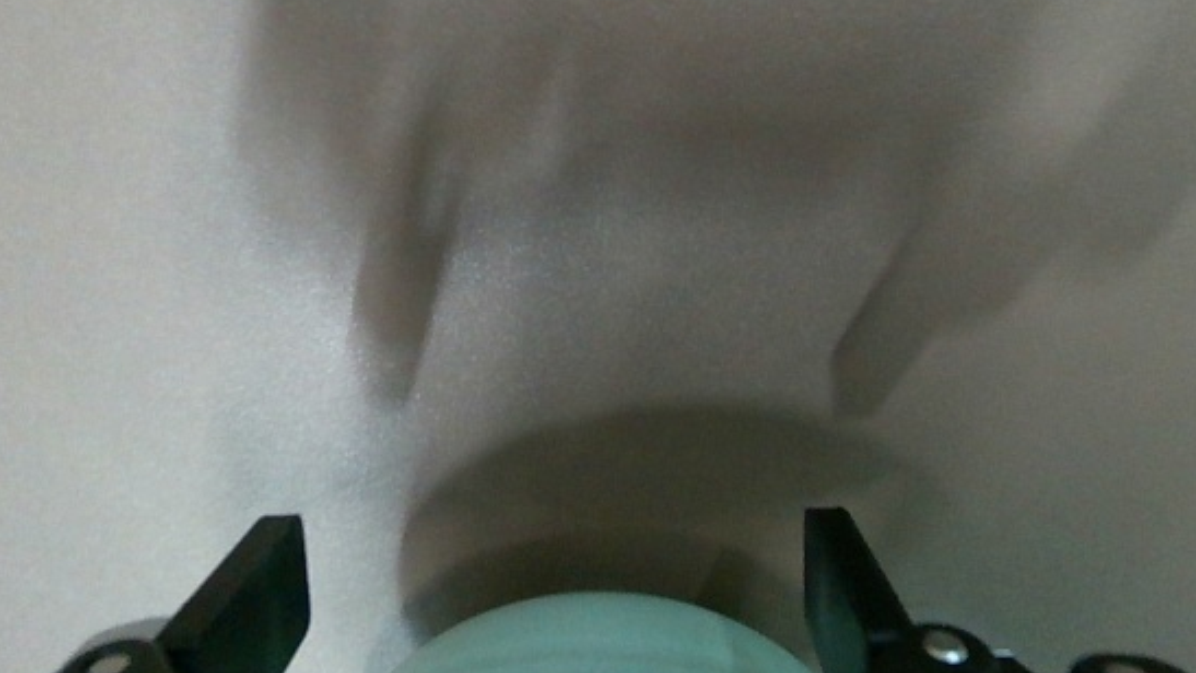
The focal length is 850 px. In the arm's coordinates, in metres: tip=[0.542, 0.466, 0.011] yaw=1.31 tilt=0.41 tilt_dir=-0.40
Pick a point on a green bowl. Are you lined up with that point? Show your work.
Green bowl: pixel (589, 669)
Spot straight below the gripper: (566, 469)
Gap right in the picture ≈ 0.007 m
Gap up in the picture ≈ -0.011 m
Picture right, in the arm's axes = (cos(yaw), sin(yaw)) = (cos(1.31), sin(1.31)) = (0.258, 0.966)
Picture up, in the arm's axes = (-sin(yaw), cos(yaw)) = (-0.966, 0.258)
Move = gap right × picture right + gap up × picture up = 0.007 × (0.258, 0.966) + (-0.011) × (-0.966, 0.258) = (0.012, 0.004) m
Goal = tip + move = (0.542, 0.466) + (0.012, 0.004) = (0.554, 0.470) m
Length of the move = √(0.012² + 0.004²) = 0.013 m
Lined up (within 0.02 m)? 0.013 < 0.02, so yes
